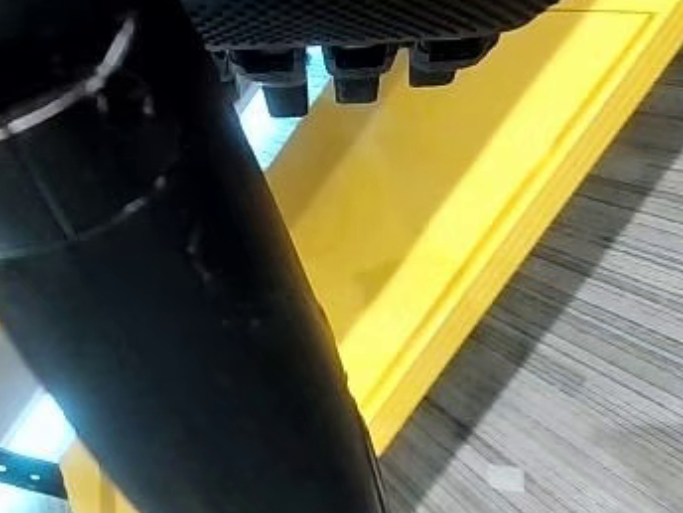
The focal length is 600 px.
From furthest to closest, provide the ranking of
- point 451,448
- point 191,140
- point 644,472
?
point 451,448, point 644,472, point 191,140

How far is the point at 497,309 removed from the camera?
2.595 feet

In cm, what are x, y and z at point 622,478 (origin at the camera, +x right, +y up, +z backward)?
(27.6, -21.9, -61.4)

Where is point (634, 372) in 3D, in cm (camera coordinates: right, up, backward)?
(30.5, -12.1, -65.2)

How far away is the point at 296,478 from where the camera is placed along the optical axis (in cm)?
7.5

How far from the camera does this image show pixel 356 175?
713 mm

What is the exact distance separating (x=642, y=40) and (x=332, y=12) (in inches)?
22.81

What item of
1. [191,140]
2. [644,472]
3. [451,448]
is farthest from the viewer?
[451,448]

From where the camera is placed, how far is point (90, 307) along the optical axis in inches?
2.35

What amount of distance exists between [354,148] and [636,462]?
0.45m

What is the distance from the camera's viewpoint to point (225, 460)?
0.07 m

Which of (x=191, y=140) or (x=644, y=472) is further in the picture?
(x=644, y=472)

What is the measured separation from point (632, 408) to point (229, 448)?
0.66 meters

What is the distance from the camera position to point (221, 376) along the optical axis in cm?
6.7

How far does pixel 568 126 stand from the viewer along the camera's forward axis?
1.821 feet

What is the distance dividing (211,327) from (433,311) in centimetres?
49.0

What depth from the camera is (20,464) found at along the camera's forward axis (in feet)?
3.02

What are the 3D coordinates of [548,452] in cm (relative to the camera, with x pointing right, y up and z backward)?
(22.3, -21.2, -66.9)

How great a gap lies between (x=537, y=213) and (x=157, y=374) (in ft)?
1.73

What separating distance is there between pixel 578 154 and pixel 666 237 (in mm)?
219

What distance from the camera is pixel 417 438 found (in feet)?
2.55

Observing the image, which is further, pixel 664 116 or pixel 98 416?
pixel 664 116

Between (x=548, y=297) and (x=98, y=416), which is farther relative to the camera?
(x=548, y=297)
